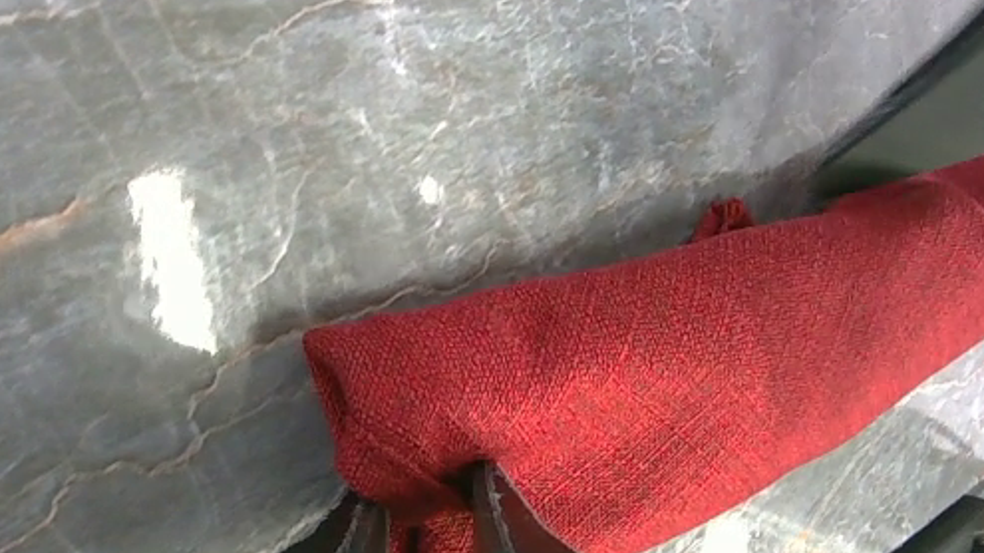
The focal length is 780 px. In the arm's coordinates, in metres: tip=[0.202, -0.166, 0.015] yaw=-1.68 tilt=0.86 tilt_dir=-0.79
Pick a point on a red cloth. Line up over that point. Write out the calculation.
Red cloth: pixel (645, 392)
Where the gripper would land: (427, 484)
Offset right in the picture ≈ 0.038 m
Offset up in the picture ≈ 0.016 m
Picture right, in the arm's axes = (cos(yaw), sin(yaw)) = (cos(-1.68), sin(-1.68)) = (-0.109, -0.994)
Picture up, in the arm's axes = (-sin(yaw), cos(yaw)) = (0.994, -0.109)
Move = offset right * picture right + offset up * picture up = 0.038 * (-0.109, -0.994) + 0.016 * (0.994, -0.109) = (0.012, -0.040) m
Target = tip + move = (0.202, -0.166) + (0.012, -0.040) = (0.214, -0.206) m
Distance to move = sqrt(0.012^2 + (-0.040)^2) = 0.042 m
Already lined up (within 0.02 m)? 0.042 >= 0.02, so no
